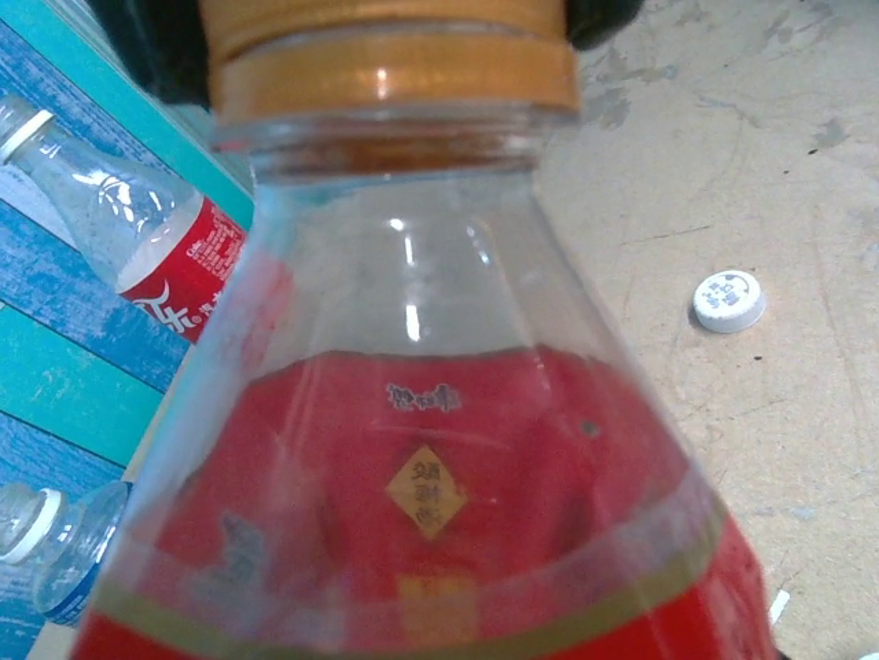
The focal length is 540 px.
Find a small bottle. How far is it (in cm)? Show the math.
Position in the image: (56, 536)
Edge pixels: (65, 495), (65, 624)
Size in pixels = 624 - 495 = 129 px
Physical size ≈ 5.3 cm
Distance from the camera = focal length · physical size / size in pixels = 540 · 5.3 / 129 = 22.2 cm
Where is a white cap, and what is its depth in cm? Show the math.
Position in the image: (731, 299)
Edge pixels: (719, 272), (738, 330)
Size in pixels = √((738 - 719)² + (330 - 272)²) = 61 px
Physical size ≈ 3.0 cm
Distance from the camera = focal length · physical size / size in pixels = 540 · 3.0 / 61 = 26.6 cm
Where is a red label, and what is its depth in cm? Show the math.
Position in the image: (179, 294)
Edge pixels: (157, 319), (238, 226)
Size in pixels = √((238 - 157)² + (319 - 226)²) = 123 px
Physical size ≈ 6.6 cm
Distance from the camera = focal length · physical size / size in pixels = 540 · 6.6 / 123 = 29.0 cm
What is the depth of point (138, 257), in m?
0.263
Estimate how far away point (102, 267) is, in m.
0.270
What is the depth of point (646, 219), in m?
0.331
